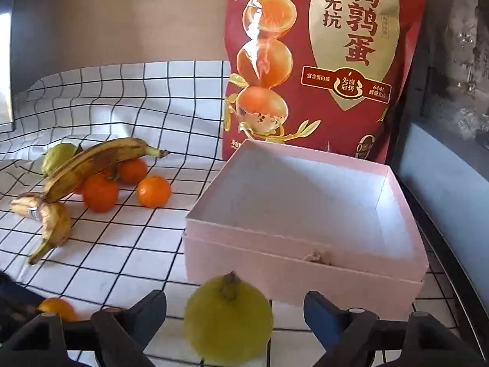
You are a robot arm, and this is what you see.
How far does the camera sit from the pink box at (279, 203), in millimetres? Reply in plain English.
Looking through the camera, the pink box at (279, 203) is about 367 millimetres away.
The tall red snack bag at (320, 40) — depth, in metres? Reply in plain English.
Along the camera's viewing axis, the tall red snack bag at (320, 40) is 0.299 metres out.
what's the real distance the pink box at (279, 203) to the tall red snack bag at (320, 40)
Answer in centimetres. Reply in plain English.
distance from the pink box at (279, 203) to the tall red snack bag at (320, 40) is roughly 22.0 centimetres
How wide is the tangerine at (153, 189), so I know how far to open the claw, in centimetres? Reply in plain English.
For the tangerine at (153, 189), the width is 4.4 centimetres.
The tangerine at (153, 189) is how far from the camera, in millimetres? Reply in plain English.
In this image, the depth of the tangerine at (153, 189) is roughly 340 millimetres.
